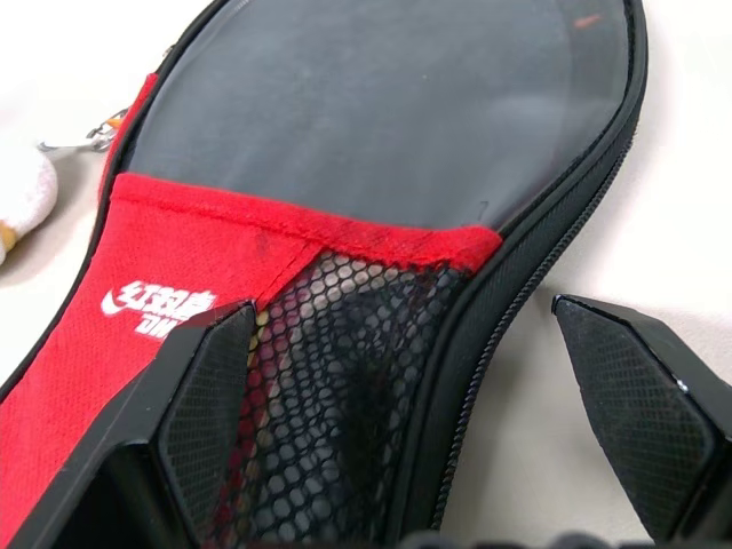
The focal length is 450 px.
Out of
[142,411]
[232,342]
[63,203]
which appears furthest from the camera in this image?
[63,203]

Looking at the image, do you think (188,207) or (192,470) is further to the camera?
(188,207)

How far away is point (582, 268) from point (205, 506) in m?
0.10

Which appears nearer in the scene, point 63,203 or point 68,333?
point 68,333

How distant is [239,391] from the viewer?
0.09m

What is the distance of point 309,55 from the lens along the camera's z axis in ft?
0.52

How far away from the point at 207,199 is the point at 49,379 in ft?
0.20

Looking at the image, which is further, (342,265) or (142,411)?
(342,265)

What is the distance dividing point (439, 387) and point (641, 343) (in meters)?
0.04

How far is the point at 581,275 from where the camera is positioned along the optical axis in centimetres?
11.8

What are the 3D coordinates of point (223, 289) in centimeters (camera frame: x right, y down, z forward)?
(-3.5, 0.4, 11.3)

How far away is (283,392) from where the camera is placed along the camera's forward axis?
0.09 meters

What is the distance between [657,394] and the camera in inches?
2.67

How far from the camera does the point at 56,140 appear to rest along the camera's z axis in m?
0.22

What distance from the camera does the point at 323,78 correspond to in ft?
0.48

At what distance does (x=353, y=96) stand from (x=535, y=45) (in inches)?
2.13

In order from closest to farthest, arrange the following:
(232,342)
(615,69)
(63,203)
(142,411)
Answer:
(142,411) → (232,342) → (615,69) → (63,203)

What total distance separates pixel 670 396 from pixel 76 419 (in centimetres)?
12.1

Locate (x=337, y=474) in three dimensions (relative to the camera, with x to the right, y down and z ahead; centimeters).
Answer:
(-0.4, 3.6, 8.1)

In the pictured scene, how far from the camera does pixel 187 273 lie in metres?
0.12

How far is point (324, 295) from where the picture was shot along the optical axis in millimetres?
105

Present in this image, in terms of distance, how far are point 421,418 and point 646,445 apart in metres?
0.04

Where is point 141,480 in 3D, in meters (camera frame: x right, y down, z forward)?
(-0.029, 0.027, 0.058)
